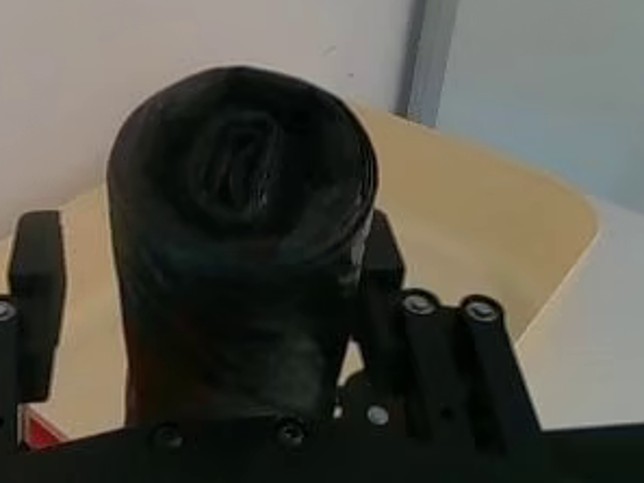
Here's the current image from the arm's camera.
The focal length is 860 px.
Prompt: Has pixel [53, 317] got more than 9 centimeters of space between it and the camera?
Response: Yes.

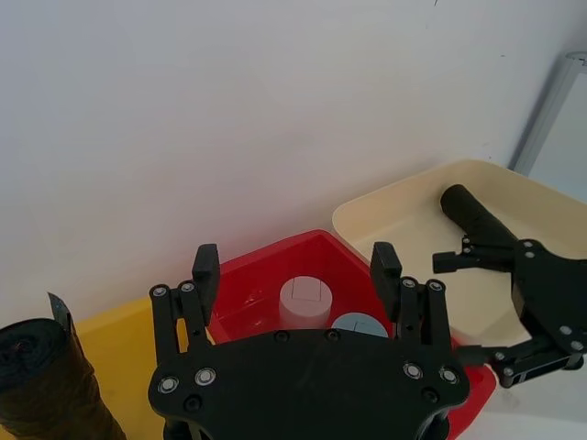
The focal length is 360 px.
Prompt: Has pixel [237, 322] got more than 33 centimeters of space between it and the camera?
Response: Yes.

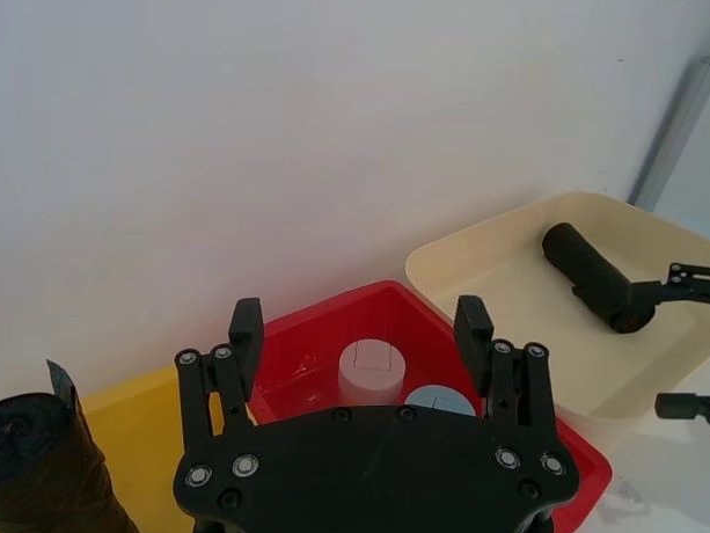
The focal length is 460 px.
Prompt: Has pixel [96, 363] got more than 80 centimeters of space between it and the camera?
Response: No.

